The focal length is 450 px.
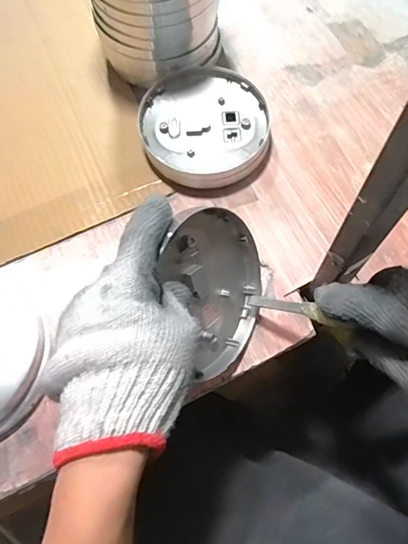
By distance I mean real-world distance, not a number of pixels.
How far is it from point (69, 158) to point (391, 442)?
47.6cm

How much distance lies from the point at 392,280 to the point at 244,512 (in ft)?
1.004

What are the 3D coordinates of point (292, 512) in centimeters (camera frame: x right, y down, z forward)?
(8.9, 23.3, 45.8)

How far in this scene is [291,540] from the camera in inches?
17.24

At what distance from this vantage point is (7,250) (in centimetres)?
44.7

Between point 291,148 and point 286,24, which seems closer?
point 291,148

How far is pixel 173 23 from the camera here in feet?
1.450

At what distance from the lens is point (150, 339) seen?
0.883ft

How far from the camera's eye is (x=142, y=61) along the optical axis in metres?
0.480

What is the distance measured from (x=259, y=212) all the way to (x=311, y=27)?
0.277 metres

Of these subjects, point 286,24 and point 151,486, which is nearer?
point 286,24

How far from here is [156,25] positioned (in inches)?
17.49

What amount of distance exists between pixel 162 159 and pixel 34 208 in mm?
140

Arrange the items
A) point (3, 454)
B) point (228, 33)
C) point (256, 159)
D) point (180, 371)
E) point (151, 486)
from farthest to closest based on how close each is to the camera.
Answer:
point (151, 486), point (228, 33), point (256, 159), point (3, 454), point (180, 371)

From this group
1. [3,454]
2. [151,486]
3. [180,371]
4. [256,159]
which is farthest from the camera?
[151,486]

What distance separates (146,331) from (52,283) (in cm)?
19.6

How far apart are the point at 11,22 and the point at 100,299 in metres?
0.462

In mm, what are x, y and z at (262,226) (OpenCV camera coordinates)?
(60, -47, 445)

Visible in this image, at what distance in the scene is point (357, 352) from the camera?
32.8 centimetres

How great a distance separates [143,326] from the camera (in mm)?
270

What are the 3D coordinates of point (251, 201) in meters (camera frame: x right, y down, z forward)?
(0.050, -0.075, 0.455)

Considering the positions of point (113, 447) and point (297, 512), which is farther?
point (297, 512)

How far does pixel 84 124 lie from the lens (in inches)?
19.45
